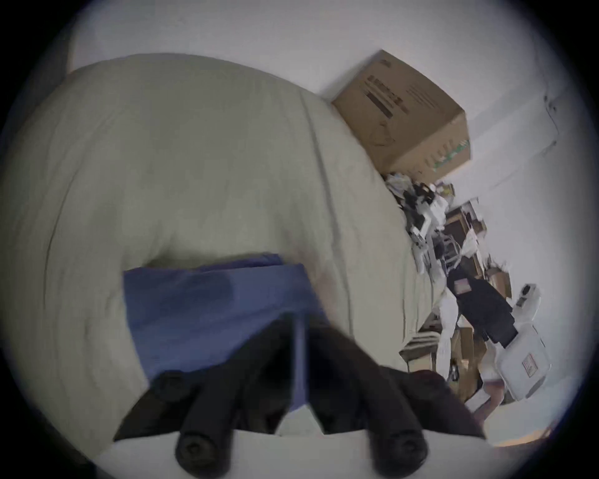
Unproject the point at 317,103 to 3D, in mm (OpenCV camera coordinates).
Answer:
(84, -656, 685)

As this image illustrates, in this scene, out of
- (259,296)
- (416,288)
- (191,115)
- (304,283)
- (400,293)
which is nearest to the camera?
(259,296)

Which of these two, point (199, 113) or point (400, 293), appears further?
point (400, 293)

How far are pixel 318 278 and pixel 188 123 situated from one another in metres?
0.372

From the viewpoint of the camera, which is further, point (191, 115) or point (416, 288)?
point (416, 288)

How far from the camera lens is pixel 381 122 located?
0.647 m

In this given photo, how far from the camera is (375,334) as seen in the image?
297 millimetres

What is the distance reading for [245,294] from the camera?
0.554ft

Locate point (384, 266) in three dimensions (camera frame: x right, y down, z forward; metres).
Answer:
(0.209, 0.064, 0.405)

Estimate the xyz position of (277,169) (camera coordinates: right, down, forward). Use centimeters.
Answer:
(-4.3, -13.7, 32.4)

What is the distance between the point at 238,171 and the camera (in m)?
0.269

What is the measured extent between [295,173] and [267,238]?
0.565ft

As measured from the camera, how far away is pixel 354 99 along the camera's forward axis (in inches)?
29.00

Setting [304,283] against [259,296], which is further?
[304,283]

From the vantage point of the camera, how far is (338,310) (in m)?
0.269

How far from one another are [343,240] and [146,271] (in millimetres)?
326

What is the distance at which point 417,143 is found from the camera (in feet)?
1.767

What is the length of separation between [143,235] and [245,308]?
0.149 m

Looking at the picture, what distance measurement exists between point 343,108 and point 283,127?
66.5 centimetres

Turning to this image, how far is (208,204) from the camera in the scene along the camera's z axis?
8.62 inches

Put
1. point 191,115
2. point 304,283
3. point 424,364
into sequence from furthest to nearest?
point 424,364, point 191,115, point 304,283

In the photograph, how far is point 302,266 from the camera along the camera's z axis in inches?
9.46

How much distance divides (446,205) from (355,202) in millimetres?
569
